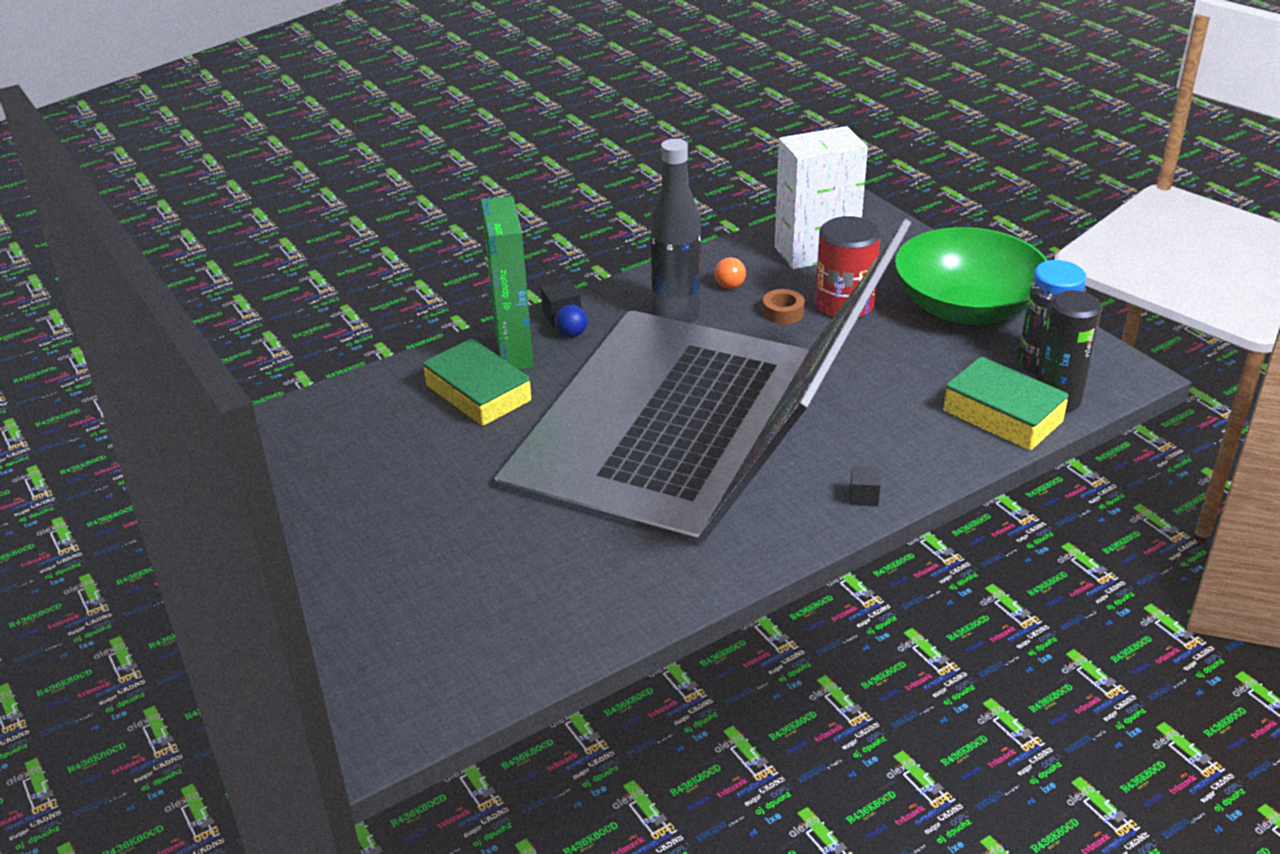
Where along the depth axis is the bottle at pixel 675,240, counting from the camera (feet)? Digits only. Answer: 5.4
Check which of point 1005,408 and the bowl at pixel 968,274 is farther from the camera. Answer: bowl at pixel 968,274
depth of the ball at pixel 571,321
I need it in feet. Digits only. Answer: 5.5
how far away is point 775,440 from the camera in this shot
I need it in feet. Digits only. Answer: 4.2
Checking: how far is point 124,475 from my camera right now (feet)? Digits only. Answer: 5.1
